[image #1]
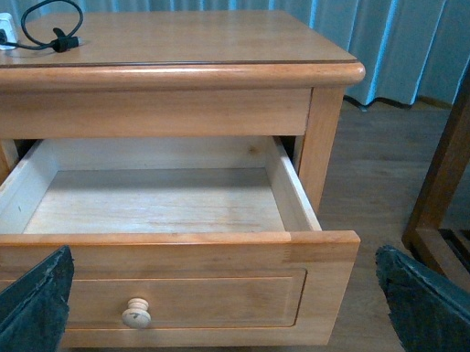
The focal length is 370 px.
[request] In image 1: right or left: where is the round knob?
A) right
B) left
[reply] B)
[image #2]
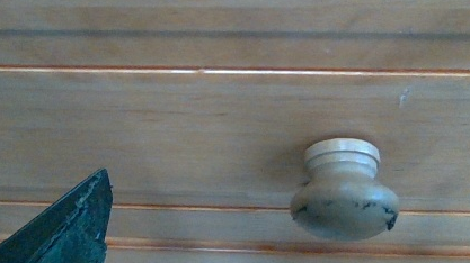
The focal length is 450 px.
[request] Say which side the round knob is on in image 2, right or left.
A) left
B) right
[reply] B)
